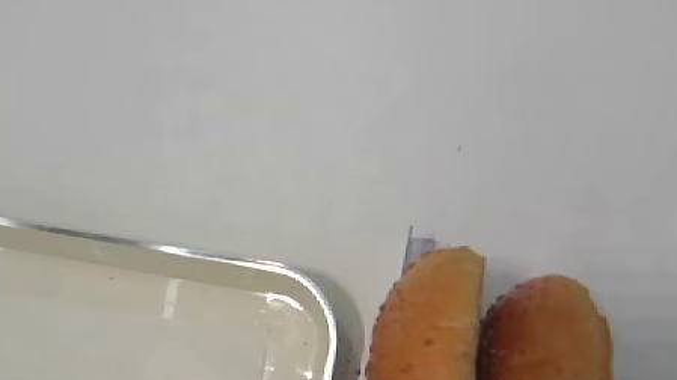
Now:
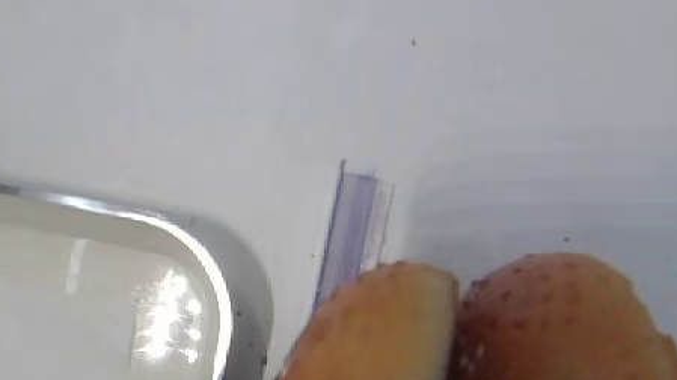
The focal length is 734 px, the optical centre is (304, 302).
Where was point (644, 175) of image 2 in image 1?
[630, 230]
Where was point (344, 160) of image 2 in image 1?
[411, 226]
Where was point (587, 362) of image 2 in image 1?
[553, 330]
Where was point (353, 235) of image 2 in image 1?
hidden
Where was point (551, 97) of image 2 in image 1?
[558, 179]
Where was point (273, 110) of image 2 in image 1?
[361, 196]
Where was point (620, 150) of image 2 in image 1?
[611, 213]
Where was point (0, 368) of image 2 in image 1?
out of view
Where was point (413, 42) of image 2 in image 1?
[458, 147]
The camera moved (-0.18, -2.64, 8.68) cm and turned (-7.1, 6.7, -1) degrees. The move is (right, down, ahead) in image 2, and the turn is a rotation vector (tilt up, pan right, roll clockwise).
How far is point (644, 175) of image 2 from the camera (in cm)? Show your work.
In image 1: (630, 230)
Lens distortion: small
Without the rotation = (630, 230) rotated by (7.1, -6.7, 1) degrees = (539, 147)
Shift in x = 539 - 644 = -105 px
Pixels from centre = 539 - 304 = 235 px
Depth = (focal length · move right - pixels from centre · move ahead) / shift = (734 · (-0.18) - 235 · 8.68) / (-105) = (-132.12 - 2039.8) / (-105) = -2171.92 / (-105) = 20.7 cm
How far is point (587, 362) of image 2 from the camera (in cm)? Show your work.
In image 1: (553, 330)
Lens distortion: small
Without the rotation = (553, 330) rotated by (7.1, -6.7, 1) degrees = (461, 243)
Shift in x = 461 - 587 = -126 px
Pixels from centre = 461 - 304 = 157 px
Depth = (focal length · move right - pixels from centre · move ahead) / shift = (734 · (-0.18) - 157 · 8.68) / (-126) = (-132.12 - 1362.76) / (-126) = -1494.88 / (-126) = 11.9 cm
